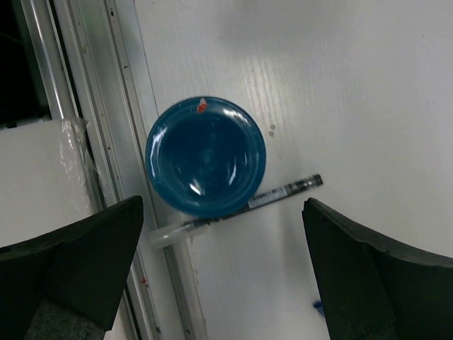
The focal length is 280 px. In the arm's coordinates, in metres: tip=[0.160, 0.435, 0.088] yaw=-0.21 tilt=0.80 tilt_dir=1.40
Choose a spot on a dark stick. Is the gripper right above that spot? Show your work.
Dark stick: pixel (287, 188)
Going straight down, the gripper lands at: (221, 203)
Gap right in the picture: about 0.044 m
Gap up in the picture: about -0.001 m
Picture right, in the arm's axes = (cos(yaw), sin(yaw)) = (cos(-0.21), sin(-0.21)) = (0.978, -0.208)
Picture up, in the arm's axes = (-sin(yaw), cos(yaw)) = (0.208, 0.978)
Move = gap right * picture right + gap up * picture up = 0.044 * (0.978, -0.208) + (-0.001) * (0.208, 0.978) = (0.043, -0.010) m
Goal = tip + move = (0.160, 0.435) + (0.043, -0.010) = (0.203, 0.425) m
Length of the move = sqrt(0.043^2 + (-0.010)^2) = 0.044 m
Lined up (within 0.02 m)? 0.044 >= 0.02, so no
